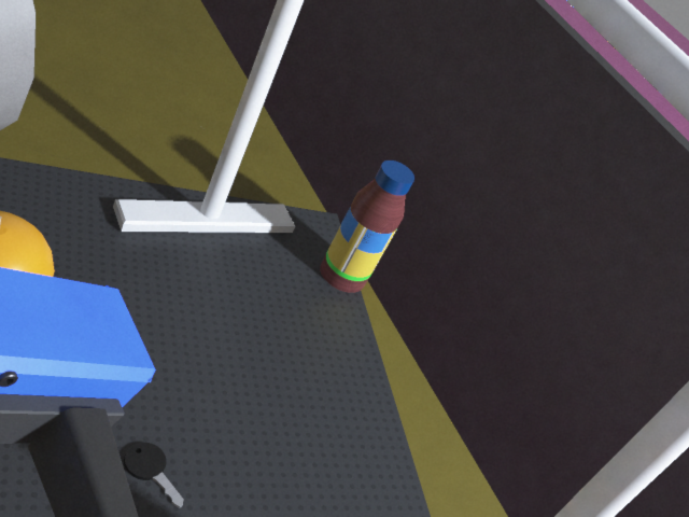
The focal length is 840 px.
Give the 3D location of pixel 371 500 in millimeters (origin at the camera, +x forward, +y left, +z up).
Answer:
(598, -20, -172)

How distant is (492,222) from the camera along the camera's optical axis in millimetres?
1074

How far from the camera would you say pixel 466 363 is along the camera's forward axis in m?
1.12

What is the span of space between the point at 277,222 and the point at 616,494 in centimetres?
46.5

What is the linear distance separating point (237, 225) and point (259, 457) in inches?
9.17

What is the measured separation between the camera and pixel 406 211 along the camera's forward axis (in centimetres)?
122.2

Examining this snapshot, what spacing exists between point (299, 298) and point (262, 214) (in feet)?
0.31

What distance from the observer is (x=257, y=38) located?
157.4 centimetres

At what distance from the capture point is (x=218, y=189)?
0.72m

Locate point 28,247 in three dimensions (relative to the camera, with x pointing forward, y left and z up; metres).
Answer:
(0.554, 0.206, 0.007)

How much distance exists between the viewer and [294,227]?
77.9cm

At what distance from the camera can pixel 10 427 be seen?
21.7 centimetres

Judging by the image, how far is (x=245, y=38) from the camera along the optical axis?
1613 millimetres

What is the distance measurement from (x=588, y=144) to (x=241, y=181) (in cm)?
39.9

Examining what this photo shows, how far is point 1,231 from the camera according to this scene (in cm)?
54.9

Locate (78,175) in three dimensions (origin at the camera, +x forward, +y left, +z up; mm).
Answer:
(730, 229, 72)
